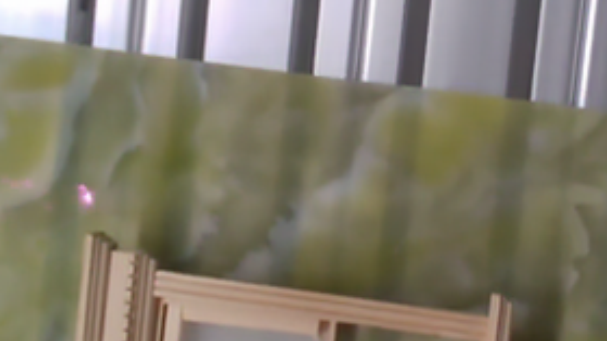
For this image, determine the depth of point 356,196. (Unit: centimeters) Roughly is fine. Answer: 35
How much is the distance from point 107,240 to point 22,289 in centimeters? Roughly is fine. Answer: 5
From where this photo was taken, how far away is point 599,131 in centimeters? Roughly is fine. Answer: 34
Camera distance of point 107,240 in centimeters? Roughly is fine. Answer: 35
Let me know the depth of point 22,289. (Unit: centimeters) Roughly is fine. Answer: 37
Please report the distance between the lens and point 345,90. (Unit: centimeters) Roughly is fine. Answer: 35
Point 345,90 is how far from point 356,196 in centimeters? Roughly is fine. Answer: 4
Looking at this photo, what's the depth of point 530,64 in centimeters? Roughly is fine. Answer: 35
